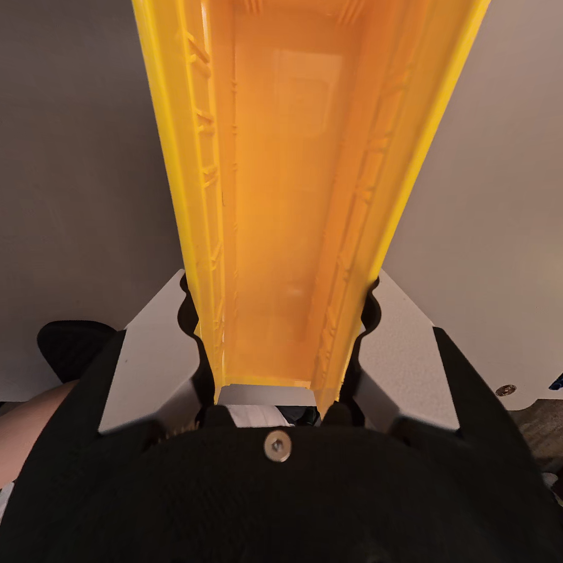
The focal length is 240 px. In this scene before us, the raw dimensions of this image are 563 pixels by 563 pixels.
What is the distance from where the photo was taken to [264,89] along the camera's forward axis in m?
0.163

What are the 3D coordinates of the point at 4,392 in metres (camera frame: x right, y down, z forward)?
(-0.515, 0.206, 0.439)

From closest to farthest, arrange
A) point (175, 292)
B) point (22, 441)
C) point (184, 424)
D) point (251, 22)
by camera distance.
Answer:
point (184, 424), point (175, 292), point (251, 22), point (22, 441)

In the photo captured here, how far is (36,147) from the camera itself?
24.1 cm

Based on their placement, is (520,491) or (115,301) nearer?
(520,491)

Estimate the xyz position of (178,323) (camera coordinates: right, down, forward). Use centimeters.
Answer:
(-3.9, 1.6, 8.9)

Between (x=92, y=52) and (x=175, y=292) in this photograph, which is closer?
(x=175, y=292)

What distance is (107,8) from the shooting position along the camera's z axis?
19.2cm

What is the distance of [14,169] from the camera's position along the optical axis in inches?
9.87

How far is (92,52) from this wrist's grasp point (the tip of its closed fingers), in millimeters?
253

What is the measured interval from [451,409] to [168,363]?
7.9 centimetres

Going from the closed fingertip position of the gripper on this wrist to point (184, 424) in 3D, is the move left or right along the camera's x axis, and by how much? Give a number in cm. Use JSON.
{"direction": "left", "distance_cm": 2.7}

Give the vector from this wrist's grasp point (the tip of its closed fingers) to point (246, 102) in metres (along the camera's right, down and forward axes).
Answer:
(-0.023, -0.113, 0.013)

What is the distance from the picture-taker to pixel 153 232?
0.287m

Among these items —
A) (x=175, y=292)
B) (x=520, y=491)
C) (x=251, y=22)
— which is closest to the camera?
(x=520, y=491)

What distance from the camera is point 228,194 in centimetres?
17.1

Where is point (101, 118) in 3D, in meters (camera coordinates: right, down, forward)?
(-0.174, -0.158, 0.229)

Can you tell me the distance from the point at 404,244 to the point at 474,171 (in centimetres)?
10.0

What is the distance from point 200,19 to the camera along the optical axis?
100 millimetres

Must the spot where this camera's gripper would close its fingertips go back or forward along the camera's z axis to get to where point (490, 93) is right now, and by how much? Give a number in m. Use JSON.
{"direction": "forward", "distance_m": 0.070}

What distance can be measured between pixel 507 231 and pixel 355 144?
0.890ft

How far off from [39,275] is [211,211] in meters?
0.341

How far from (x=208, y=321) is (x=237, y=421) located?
488 millimetres

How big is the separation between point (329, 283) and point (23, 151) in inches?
13.22

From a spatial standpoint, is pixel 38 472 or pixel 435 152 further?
pixel 435 152

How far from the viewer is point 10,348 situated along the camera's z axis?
1.252ft

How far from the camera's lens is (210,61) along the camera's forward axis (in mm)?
116
